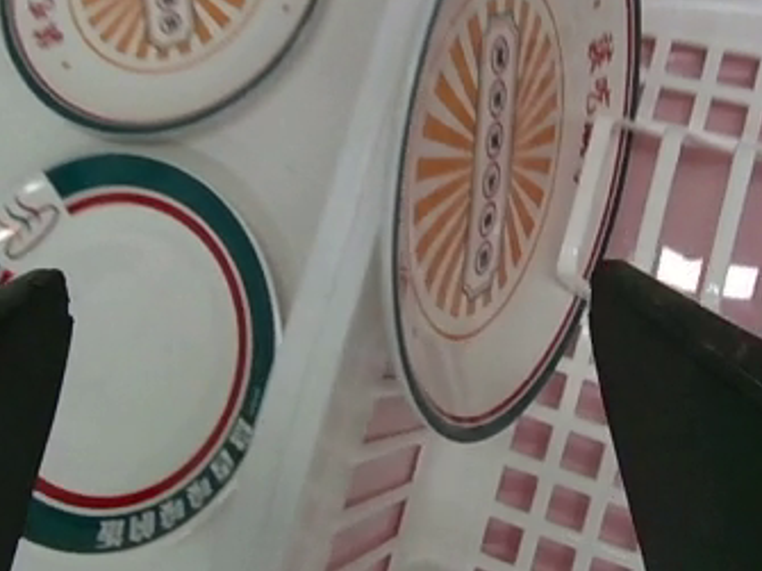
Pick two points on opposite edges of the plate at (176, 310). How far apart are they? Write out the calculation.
True span ≈ 17.2 cm
Opposite edges: (61, 166), (189, 522)
Apparent span = √((189 - 61)² + (522 - 166)²) = 378 px
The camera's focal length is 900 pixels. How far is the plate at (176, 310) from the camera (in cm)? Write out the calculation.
Depth = focal length · true span / apparent span = 900 · 17.2 / 378 = 41.0 cm
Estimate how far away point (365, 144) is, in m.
0.241
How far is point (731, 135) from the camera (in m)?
0.345
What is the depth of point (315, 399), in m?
0.231
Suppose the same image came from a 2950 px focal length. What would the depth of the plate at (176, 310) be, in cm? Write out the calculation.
Depth = focal length · true span / apparent span = 2950 · 17.2 / 378 = 134.2 cm
